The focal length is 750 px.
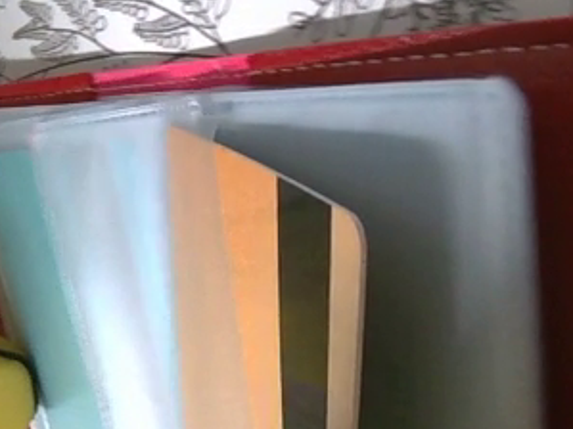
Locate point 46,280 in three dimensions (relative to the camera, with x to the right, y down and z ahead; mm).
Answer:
(-48, 13, 152)

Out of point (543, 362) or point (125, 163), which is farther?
point (125, 163)

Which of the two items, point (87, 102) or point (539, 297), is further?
point (87, 102)

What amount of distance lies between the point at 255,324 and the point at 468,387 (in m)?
0.029

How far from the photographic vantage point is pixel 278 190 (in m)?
0.091

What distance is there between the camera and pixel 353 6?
0.315 feet

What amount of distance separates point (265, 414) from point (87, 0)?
83 millimetres

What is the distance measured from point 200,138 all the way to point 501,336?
0.049m

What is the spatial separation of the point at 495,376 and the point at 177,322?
0.057m

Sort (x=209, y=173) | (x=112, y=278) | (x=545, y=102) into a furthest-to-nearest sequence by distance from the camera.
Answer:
1. (x=112, y=278)
2. (x=209, y=173)
3. (x=545, y=102)

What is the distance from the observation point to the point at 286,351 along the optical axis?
0.094 metres

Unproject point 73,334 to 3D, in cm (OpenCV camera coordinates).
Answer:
(-4.2, 2.4, 15.0)

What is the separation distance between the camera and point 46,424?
171 millimetres

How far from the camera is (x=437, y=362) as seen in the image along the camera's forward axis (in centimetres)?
8.8

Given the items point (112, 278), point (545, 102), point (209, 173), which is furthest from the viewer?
point (112, 278)

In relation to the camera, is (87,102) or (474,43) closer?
(474,43)

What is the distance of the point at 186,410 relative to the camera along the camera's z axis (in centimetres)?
12.5

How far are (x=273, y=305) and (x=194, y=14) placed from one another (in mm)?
50

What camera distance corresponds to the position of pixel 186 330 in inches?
4.69

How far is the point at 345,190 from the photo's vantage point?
0.302ft

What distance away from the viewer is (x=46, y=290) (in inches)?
6.03

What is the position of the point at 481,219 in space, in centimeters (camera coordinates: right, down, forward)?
(2.1, 0.1, 7.9)
